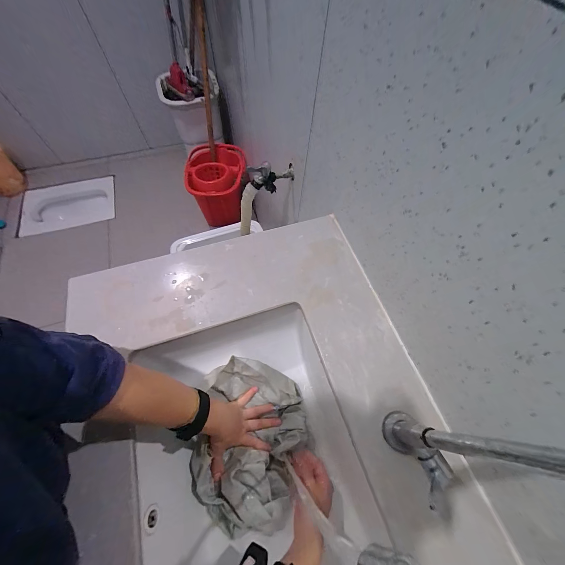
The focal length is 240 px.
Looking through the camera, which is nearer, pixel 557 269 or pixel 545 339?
pixel 557 269

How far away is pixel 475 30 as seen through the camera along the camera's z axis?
0.638 ft

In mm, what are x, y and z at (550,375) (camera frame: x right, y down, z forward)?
(234, 81, 211)

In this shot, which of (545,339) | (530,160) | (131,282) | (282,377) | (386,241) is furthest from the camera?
(282,377)

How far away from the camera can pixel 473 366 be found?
0.283 m

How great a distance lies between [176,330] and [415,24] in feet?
1.578

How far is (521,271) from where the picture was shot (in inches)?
8.28

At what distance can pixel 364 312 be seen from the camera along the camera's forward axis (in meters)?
0.424

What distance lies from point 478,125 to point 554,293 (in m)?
0.153

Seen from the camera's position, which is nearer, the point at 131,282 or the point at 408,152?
the point at 408,152

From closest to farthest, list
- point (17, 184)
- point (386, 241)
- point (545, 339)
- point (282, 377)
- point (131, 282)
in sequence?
point (545, 339)
point (386, 241)
point (131, 282)
point (282, 377)
point (17, 184)

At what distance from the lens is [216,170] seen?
1.282 m

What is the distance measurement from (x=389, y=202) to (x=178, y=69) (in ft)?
5.310

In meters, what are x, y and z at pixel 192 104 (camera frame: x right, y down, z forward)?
(-0.492, -0.970, 1.321)

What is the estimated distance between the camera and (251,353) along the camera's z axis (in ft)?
1.679

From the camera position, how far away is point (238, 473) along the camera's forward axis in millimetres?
423

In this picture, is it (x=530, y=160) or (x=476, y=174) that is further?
(x=476, y=174)

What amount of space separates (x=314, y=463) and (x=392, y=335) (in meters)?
0.280

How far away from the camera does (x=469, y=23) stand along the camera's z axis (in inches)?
7.67

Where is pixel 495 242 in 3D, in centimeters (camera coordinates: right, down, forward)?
(19.6, -3.7, 22.4)

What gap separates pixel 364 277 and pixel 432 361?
6.85 inches

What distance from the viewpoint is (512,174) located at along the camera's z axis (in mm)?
196

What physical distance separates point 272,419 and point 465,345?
0.373m
